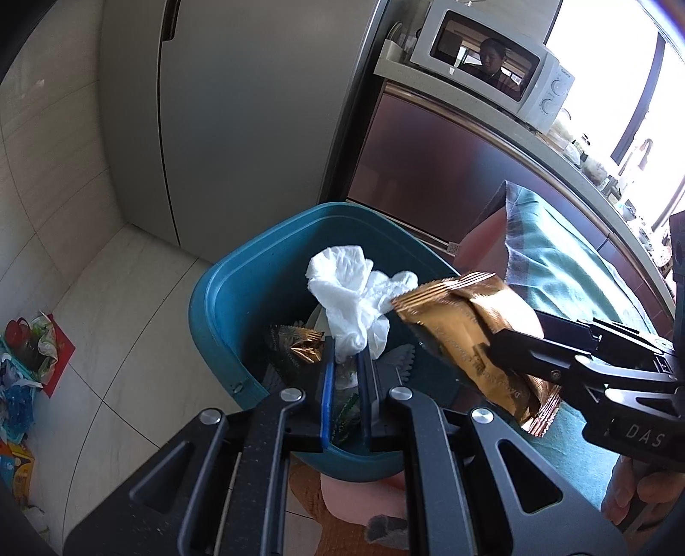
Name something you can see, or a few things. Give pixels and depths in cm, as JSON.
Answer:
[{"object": "teal bin", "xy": [223, 300], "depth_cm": 18.1}, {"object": "crumpled white tissue", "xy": [351, 295], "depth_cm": 13.4}]

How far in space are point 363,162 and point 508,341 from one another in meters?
0.568

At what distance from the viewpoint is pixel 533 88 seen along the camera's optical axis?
1.385 feet

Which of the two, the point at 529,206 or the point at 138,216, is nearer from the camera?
the point at 529,206

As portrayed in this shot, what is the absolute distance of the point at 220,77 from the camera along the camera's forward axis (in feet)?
1.321

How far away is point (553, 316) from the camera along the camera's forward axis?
13.3cm

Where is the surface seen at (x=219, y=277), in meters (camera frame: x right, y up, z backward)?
(-0.089, -0.001, -0.171)

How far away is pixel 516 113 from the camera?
1.657 ft

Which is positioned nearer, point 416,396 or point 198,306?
point 416,396

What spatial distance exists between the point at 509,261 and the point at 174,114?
78.5 centimetres

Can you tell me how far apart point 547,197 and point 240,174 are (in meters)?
0.762

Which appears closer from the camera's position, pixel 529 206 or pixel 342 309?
pixel 342 309

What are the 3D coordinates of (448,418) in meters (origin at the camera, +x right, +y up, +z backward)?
(0.033, -0.047, -0.073)

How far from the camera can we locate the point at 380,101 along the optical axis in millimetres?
468

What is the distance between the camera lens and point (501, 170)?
48.4 centimetres

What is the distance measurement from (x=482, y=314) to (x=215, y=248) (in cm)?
89.3

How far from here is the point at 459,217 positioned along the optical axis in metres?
0.611

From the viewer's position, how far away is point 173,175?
0.644 metres
